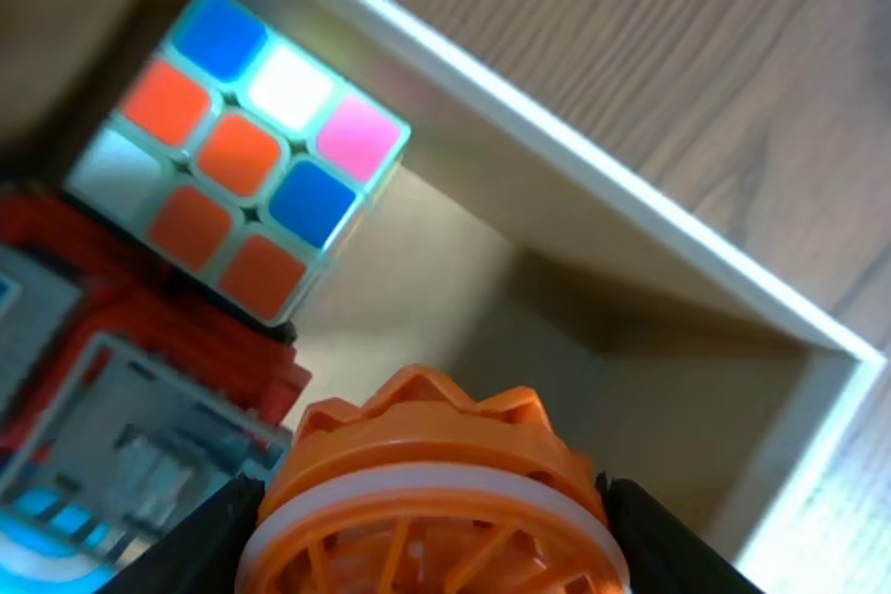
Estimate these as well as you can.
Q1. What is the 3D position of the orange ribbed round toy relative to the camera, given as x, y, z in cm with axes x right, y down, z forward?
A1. 0.1, 2.8, 7.1

